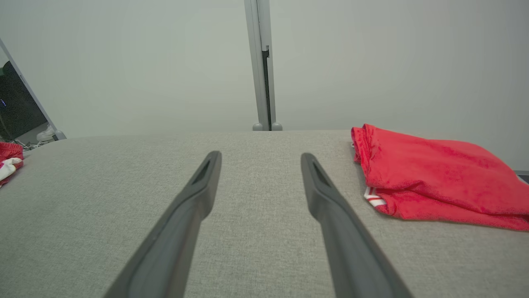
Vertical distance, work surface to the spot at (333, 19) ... 179 mm
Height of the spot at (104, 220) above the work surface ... 0 mm
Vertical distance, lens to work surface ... 207 mm
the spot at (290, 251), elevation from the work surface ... 0 mm
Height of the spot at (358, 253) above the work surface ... 144 mm
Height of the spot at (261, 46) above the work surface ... 124 mm
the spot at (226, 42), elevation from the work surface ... 146 mm
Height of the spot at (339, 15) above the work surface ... 188 mm
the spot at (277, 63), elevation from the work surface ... 75 mm
